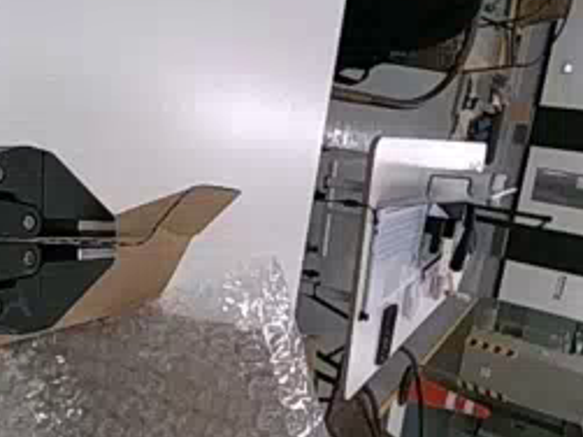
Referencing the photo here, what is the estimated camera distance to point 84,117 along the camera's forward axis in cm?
30.7

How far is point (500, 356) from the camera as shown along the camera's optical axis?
7425mm

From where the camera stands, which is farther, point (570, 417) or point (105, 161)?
point (570, 417)

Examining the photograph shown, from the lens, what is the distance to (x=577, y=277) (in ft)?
28.48

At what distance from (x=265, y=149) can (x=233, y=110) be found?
2.38 inches

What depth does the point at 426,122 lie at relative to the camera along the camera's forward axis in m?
3.83

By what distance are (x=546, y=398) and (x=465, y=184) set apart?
718.5 cm

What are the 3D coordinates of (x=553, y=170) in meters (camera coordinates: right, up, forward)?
(4.707, 0.854, 8.787)

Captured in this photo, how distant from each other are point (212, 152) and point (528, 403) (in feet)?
27.03

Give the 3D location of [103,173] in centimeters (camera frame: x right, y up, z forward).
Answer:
(-11.9, 2.8, 32.7)

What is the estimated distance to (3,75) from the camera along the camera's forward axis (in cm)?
26.4

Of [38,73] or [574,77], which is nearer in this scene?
[38,73]

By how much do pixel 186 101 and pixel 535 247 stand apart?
975.5 centimetres

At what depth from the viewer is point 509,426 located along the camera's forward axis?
9.29m

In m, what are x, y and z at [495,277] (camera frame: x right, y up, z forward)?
(3.912, -1.136, 9.370)

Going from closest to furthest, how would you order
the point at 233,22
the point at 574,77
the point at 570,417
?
the point at 233,22 < the point at 570,417 < the point at 574,77

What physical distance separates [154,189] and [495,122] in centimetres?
537.3

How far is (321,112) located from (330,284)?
89.07 inches

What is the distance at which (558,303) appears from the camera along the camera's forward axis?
8840 millimetres

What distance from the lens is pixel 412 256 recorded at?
1.32m

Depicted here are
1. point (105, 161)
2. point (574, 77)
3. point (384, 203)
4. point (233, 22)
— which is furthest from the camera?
point (574, 77)

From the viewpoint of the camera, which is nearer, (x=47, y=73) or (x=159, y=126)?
(x=47, y=73)

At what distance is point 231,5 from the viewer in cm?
39.2
